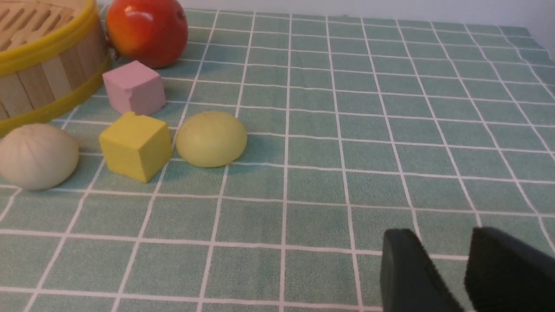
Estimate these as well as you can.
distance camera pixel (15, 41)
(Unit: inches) 14.7 in
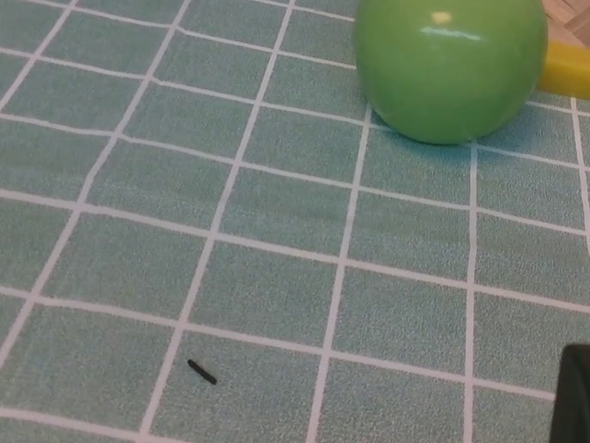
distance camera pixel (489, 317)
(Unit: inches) 10.4 in
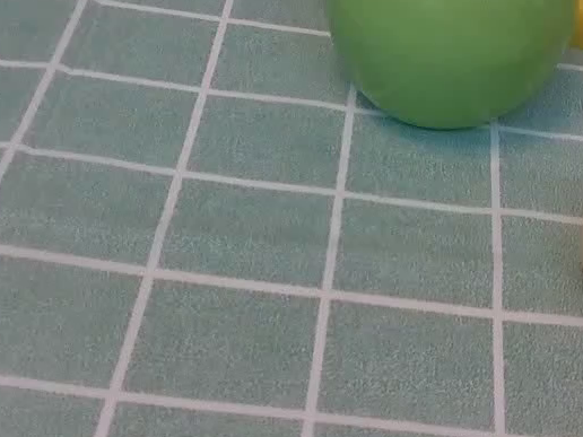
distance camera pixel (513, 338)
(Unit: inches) 10.5 in
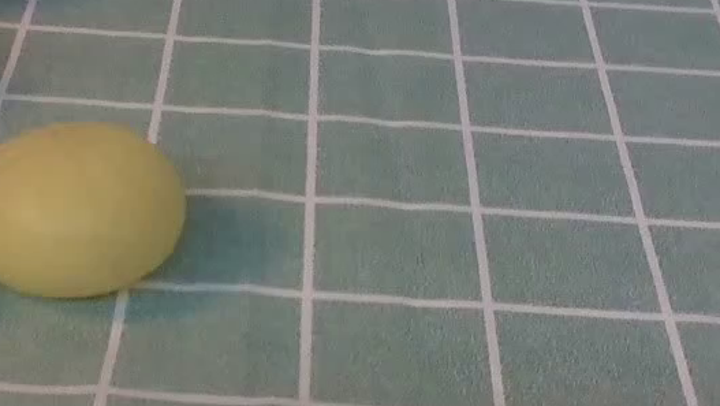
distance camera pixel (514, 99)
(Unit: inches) 16.3 in
